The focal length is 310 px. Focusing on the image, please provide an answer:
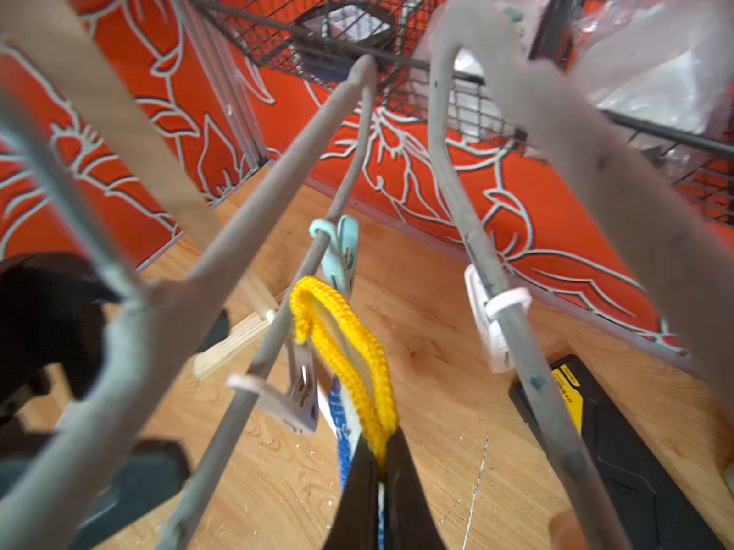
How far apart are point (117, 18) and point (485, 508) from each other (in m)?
0.691

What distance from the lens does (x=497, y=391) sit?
35.9 centimetres

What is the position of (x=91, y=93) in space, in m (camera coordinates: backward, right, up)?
(-0.169, -0.146, 0.091)

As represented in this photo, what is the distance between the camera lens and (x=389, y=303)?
432 millimetres

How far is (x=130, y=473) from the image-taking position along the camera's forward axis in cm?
8.6

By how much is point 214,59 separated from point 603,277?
642mm

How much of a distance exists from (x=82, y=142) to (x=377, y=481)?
56.9 centimetres

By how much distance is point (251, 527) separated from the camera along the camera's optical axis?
320 millimetres

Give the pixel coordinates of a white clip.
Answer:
(493,314)

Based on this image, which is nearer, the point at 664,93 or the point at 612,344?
the point at 664,93

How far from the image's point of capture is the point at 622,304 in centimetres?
37.6

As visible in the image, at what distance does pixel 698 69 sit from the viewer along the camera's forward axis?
0.372 feet

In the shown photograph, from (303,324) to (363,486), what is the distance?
58 millimetres

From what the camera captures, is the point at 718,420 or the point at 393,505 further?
the point at 718,420

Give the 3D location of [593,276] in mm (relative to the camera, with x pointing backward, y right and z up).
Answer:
(-374, 287, -2)

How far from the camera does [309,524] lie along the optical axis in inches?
12.45

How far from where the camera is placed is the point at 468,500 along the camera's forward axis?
31.1 centimetres

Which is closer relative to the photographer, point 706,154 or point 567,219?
point 706,154
